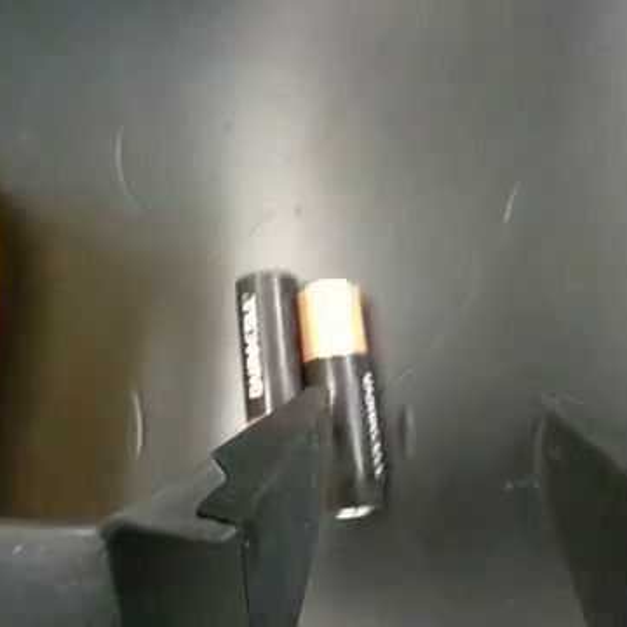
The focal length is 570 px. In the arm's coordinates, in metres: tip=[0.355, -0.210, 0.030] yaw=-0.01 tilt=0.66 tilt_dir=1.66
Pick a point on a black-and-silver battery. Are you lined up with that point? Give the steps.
Black-and-silver battery: pixel (330, 298)
Where the gripper would land if it went straight down: (430, 435)
Offset right in the picture ≈ -0.023 m
Offset up in the picture ≈ 0.031 m
Picture right, in the arm's axes = (cos(yaw), sin(yaw)) = (cos(-0.01), sin(-0.01)) = (1.000, -0.010)
Picture up, in the arm's axes = (-sin(yaw), cos(yaw)) = (0.010, 1.000)
Move = offset right * picture right + offset up * picture up = -0.023 * (1.000, -0.010) + 0.031 * (0.010, 1.000) = (-0.023, 0.031) m
Goal = tip + move = (0.355, -0.210) + (-0.023, 0.031) = (0.332, -0.179) m
Length of the move = sqrt((-0.023)^2 + 0.031^2) = 0.039 m
Lined up (within 0.02 m)? 0.039 >= 0.02, so no
